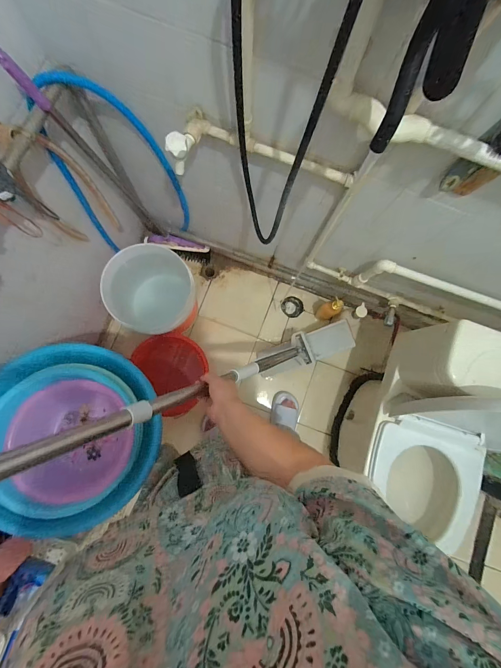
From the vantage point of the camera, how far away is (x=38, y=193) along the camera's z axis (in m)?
0.686

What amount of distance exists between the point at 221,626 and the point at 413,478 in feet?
3.533

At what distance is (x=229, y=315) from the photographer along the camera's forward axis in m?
1.360

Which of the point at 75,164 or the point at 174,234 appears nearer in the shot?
the point at 75,164

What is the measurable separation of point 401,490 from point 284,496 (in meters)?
1.009

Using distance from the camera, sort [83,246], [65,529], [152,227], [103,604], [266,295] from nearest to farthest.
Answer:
1. [103,604]
2. [65,529]
3. [83,246]
4. [152,227]
5. [266,295]

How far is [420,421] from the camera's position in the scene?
86.9 centimetres

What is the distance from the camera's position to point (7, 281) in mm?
704

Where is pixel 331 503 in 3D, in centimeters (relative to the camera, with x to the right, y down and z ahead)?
(8.2, 17.2, 28.7)

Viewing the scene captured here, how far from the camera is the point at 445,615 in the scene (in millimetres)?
167

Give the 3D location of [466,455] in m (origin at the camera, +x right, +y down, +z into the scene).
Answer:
(0.681, 0.384, 0.888)

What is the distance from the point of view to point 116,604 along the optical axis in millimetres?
213

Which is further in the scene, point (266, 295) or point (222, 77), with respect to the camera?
point (266, 295)

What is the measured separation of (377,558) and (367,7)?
588 millimetres

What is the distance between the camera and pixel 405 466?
1.027 metres

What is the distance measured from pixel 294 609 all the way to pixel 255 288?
1.250 meters

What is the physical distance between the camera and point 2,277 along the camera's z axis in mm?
686

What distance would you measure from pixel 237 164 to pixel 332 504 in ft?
2.468

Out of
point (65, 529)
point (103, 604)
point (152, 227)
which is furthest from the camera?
point (152, 227)

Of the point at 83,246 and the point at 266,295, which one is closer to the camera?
the point at 83,246

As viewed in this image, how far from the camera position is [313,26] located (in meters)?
0.415

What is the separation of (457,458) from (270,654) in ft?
3.214

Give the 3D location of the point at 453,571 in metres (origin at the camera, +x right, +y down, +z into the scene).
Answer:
(0.144, 0.169, 0.201)
